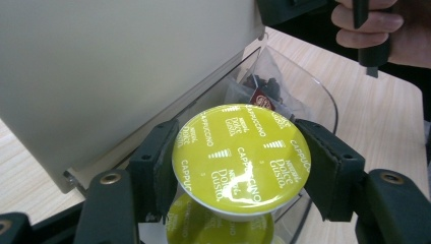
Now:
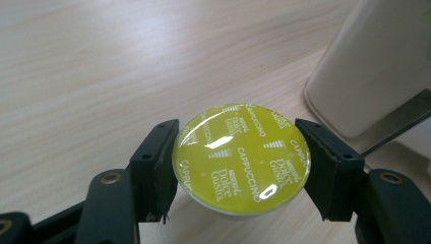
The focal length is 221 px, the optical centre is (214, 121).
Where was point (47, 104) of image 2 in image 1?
out of view
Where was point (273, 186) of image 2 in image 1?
moved
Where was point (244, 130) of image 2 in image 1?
moved
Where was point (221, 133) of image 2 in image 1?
moved
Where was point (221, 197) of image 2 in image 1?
moved
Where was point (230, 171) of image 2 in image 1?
moved
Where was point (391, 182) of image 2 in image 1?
on the gripper
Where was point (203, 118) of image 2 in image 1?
moved
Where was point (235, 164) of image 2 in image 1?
moved
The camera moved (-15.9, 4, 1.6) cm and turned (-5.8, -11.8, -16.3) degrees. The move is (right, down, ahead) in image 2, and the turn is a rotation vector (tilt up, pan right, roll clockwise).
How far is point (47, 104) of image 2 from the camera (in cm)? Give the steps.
Match in image 1: out of view, so can't triangulate
Depth ≈ 16.1 cm
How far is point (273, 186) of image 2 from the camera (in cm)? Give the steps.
Match in image 1: it moved, so can't triangulate
Depth ≈ 7.2 cm
